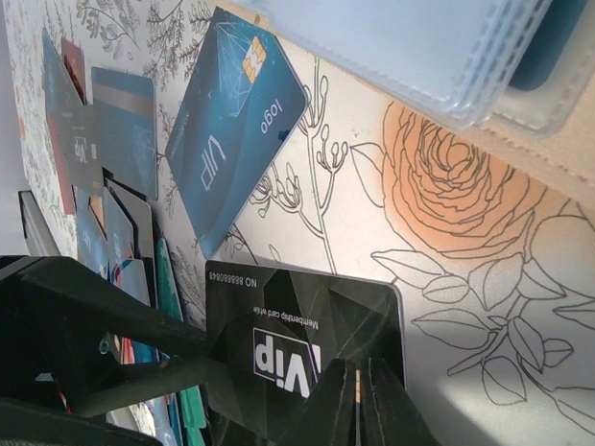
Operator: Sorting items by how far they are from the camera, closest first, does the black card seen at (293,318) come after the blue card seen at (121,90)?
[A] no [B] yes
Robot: [A]
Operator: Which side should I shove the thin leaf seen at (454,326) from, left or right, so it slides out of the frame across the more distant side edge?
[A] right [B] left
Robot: [A]
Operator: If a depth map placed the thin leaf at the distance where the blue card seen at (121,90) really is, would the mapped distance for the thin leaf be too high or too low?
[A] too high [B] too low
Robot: [A]
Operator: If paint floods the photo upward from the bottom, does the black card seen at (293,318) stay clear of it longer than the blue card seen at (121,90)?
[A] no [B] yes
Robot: [A]
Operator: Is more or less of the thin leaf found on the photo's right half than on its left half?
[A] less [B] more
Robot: [B]
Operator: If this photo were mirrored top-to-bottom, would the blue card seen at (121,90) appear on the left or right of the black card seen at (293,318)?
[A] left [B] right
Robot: [A]
